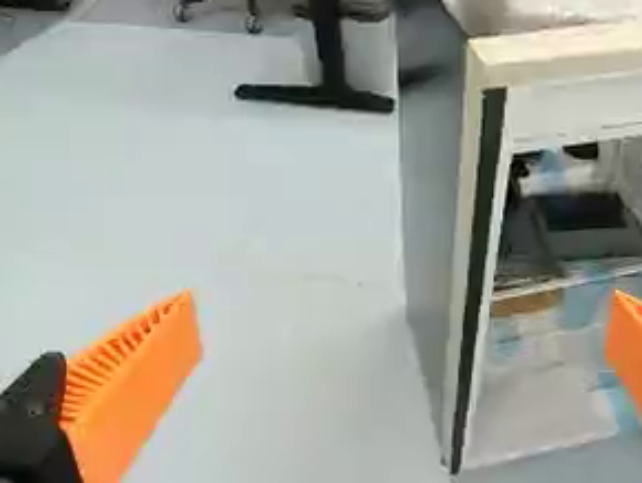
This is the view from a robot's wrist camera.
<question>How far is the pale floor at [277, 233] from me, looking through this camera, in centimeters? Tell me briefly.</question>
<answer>139.8 cm or so.</answer>
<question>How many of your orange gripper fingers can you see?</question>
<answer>Two</answer>
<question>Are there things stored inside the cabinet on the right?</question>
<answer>Yes, there are</answer>
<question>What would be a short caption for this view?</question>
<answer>Robot gripper beside an open cabinet</answer>
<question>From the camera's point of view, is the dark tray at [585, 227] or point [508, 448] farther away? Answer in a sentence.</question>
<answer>Point [508, 448], it's more distant.</answer>
